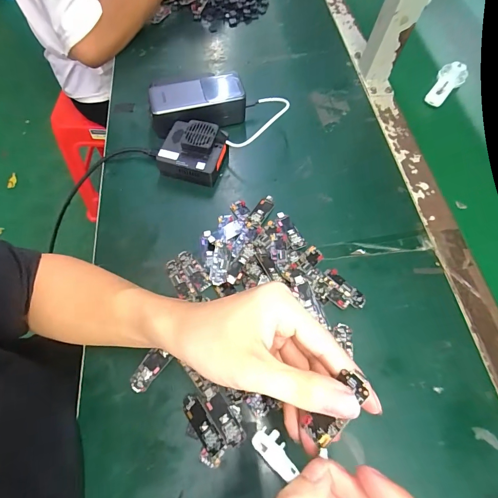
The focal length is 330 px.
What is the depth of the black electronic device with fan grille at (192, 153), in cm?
43.7
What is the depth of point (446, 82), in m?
0.50
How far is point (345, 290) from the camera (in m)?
0.35
